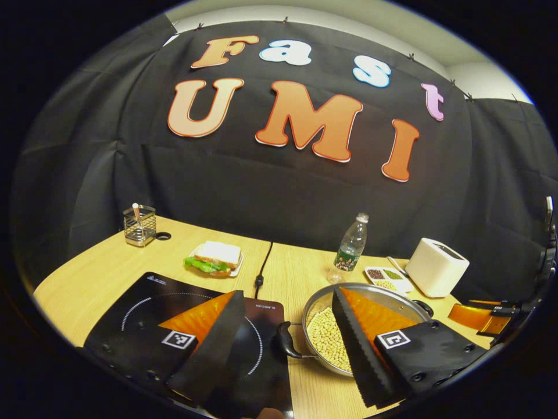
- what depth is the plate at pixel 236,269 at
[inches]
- About 16.7 inches.
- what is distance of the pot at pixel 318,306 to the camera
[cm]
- About 31.6 centimetres.
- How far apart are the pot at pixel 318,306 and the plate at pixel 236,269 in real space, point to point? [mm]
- About 217 millimetres.
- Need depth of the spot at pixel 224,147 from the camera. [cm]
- About 64.2 centimetres.
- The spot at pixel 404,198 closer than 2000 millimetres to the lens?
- Yep.
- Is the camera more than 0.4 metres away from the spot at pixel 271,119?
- Yep.
